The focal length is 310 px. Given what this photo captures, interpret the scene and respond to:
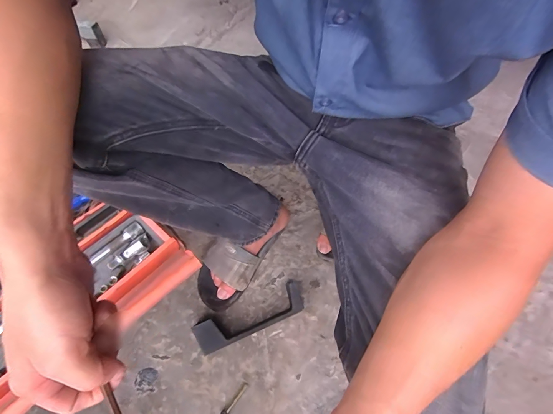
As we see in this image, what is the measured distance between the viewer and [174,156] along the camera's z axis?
390mm

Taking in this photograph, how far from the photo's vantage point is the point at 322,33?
26.4cm

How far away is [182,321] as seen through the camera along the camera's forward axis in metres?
0.599

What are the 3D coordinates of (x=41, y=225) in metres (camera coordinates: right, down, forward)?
(-0.168, 0.013, 0.220)

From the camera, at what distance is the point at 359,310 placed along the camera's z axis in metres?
0.337

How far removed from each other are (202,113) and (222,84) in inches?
1.79

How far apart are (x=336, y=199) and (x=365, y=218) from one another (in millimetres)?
42

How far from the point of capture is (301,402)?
0.517 meters

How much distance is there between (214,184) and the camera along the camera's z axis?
470 mm

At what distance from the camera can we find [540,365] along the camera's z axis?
1.761 feet

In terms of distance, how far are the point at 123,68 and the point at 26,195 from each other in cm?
17.1

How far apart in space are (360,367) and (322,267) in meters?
0.384

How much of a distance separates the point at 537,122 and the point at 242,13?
51.97 inches

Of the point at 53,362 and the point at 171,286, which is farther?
the point at 171,286

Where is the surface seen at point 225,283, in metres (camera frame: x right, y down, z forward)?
(-0.100, 0.148, 0.600)

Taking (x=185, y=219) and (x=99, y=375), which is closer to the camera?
(x=99, y=375)

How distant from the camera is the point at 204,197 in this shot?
0.453 metres

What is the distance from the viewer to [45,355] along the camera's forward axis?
0.631 ft

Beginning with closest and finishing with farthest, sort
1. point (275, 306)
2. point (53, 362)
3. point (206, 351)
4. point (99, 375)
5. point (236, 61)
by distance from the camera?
point (53, 362) → point (99, 375) → point (236, 61) → point (206, 351) → point (275, 306)

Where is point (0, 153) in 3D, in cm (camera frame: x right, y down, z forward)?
(-19.1, -3.7, 21.4)

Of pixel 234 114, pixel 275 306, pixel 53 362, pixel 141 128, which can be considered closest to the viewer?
pixel 53 362

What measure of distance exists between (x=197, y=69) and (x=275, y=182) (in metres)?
0.437
